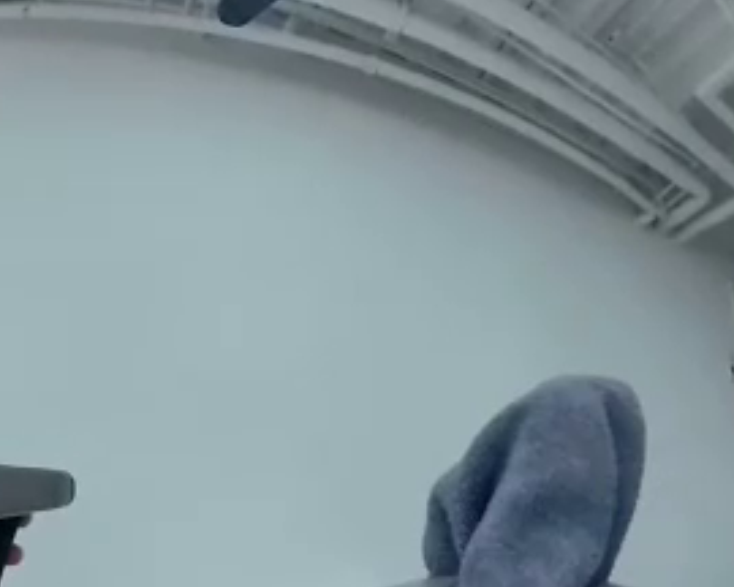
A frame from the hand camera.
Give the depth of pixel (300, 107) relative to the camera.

About 136.7 centimeters

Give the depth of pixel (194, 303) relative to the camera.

About 97.5 centimeters

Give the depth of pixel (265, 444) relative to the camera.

About 85.1 centimeters

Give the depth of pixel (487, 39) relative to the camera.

About 126.4 centimeters

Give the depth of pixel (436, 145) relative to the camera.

About 145.9 centimeters

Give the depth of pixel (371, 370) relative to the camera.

About 99.2 centimeters

